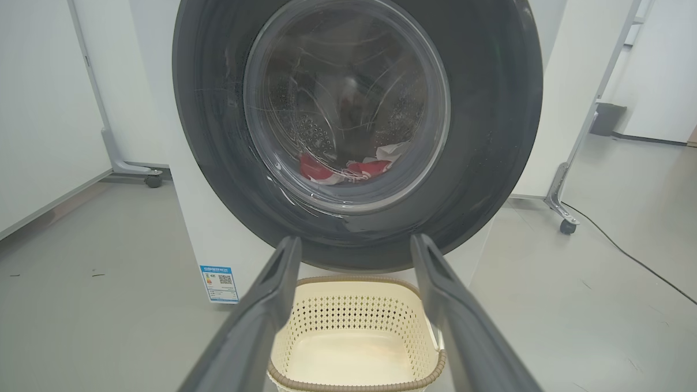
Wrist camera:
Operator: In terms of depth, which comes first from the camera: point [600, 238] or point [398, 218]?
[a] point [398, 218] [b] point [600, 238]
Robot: a
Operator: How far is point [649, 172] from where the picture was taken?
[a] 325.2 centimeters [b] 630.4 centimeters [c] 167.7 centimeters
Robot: c
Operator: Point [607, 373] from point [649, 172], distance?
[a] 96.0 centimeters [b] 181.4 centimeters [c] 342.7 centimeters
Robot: b
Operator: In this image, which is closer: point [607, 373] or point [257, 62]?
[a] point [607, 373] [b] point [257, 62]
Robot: b
